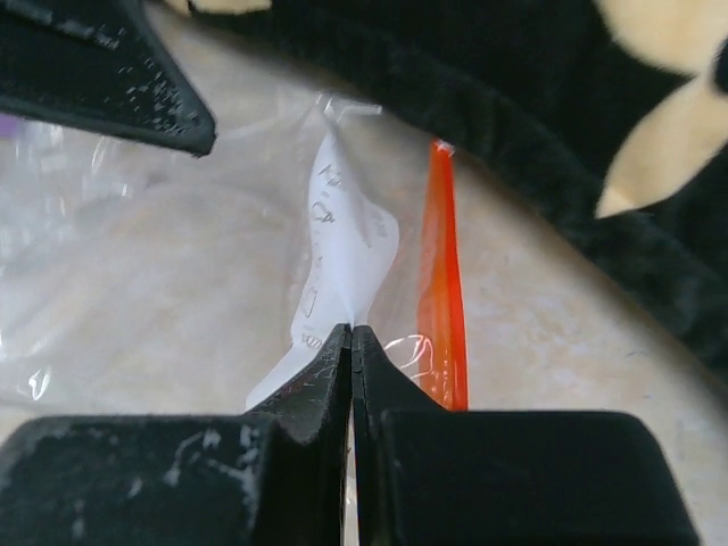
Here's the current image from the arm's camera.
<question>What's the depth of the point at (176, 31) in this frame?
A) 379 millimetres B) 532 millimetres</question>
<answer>A) 379 millimetres</answer>
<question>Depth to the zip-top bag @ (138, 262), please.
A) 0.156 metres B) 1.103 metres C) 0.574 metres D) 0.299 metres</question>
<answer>D) 0.299 metres</answer>
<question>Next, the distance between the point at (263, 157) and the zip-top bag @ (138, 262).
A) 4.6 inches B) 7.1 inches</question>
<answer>A) 4.6 inches</answer>
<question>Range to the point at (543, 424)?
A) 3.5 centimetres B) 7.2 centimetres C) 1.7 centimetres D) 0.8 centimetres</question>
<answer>A) 3.5 centimetres</answer>
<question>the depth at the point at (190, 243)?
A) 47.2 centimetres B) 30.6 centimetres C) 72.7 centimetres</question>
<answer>B) 30.6 centimetres</answer>
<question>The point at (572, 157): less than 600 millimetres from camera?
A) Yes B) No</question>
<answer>A) Yes</answer>
